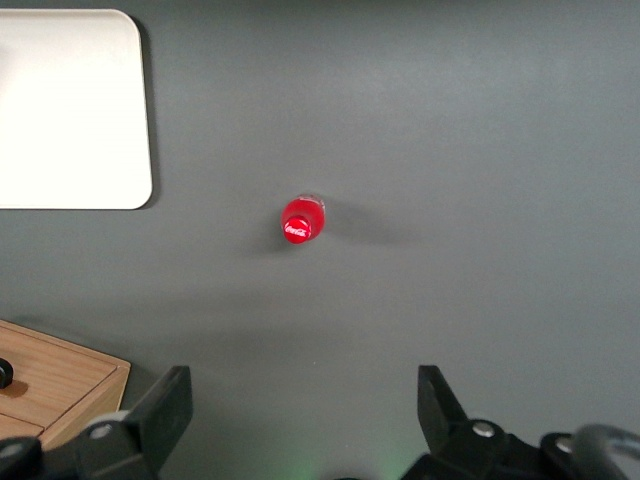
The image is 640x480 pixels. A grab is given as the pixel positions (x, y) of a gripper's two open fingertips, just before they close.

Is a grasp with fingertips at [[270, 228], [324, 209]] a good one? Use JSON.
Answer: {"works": true}

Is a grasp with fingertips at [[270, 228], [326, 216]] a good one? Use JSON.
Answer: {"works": true}

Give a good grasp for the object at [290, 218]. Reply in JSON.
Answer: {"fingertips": [[277, 207], [323, 229]]}

